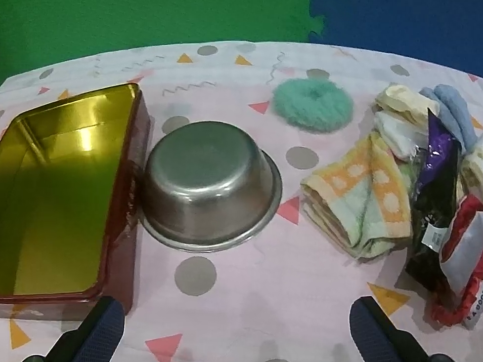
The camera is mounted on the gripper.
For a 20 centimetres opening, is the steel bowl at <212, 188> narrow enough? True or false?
True

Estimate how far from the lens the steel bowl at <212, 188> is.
21.8 centimetres.

